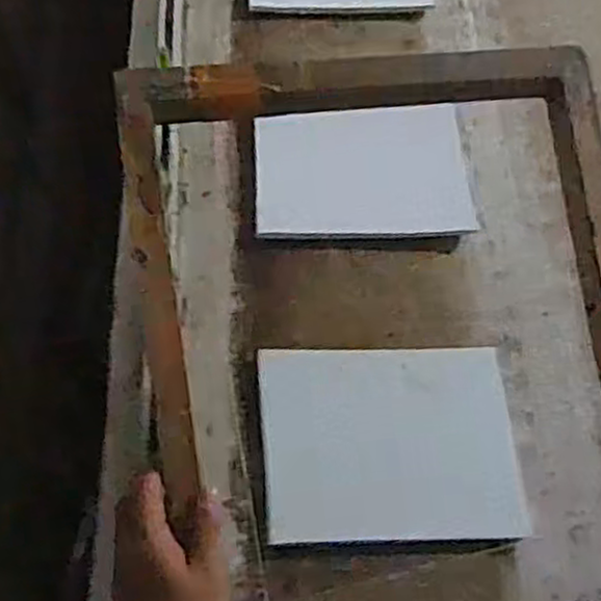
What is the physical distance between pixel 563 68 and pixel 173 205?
1.628ft

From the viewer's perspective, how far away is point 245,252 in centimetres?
96.2

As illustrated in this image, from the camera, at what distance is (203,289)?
927mm

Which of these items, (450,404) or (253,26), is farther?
(253,26)

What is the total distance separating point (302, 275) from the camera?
950 millimetres

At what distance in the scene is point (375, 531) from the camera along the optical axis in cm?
78.1

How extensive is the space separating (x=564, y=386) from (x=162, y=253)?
50.1 centimetres

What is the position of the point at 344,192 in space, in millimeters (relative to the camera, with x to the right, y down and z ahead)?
(59, -134, 1009)

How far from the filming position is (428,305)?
92.8 cm

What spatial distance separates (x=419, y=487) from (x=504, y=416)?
0.413ft

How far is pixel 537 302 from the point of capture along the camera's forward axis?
915mm

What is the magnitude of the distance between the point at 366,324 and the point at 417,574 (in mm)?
294

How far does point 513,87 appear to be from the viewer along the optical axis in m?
0.689

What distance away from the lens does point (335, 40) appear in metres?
1.129

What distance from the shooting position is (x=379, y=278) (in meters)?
0.950

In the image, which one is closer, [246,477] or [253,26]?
[246,477]

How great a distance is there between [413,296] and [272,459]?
0.868 feet

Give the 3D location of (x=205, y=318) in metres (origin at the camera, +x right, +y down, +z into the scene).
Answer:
(-0.107, 0.023, 0.905)

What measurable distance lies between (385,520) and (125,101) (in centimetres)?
46.8

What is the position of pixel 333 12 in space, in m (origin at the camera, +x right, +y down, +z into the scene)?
(0.052, -0.415, 1.176)
